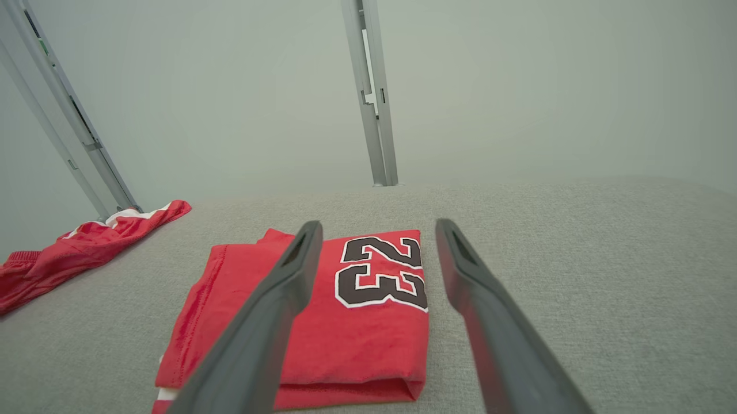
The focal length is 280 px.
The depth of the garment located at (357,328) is 21 cm.
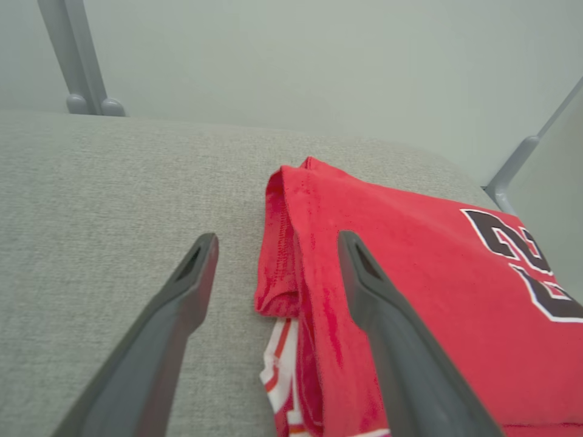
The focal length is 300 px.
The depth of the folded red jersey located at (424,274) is 16 cm.
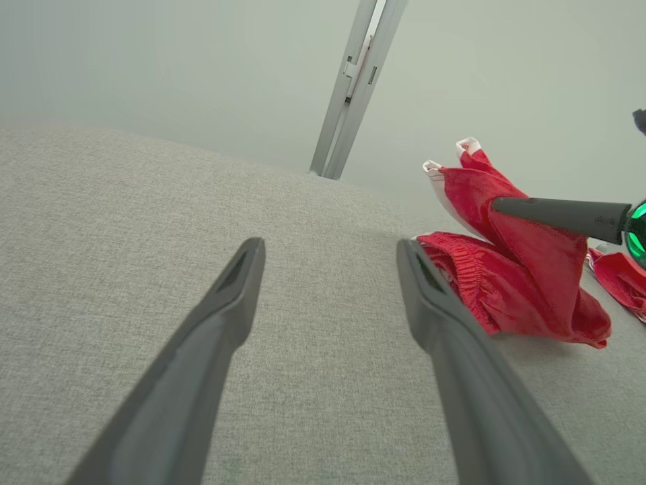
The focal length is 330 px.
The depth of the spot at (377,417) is 20 cm.
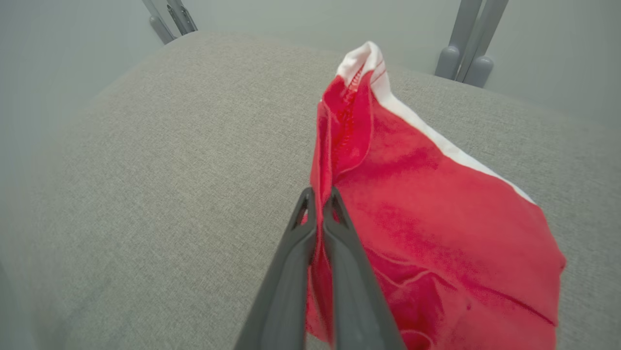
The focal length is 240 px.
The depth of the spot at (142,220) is 24 cm.
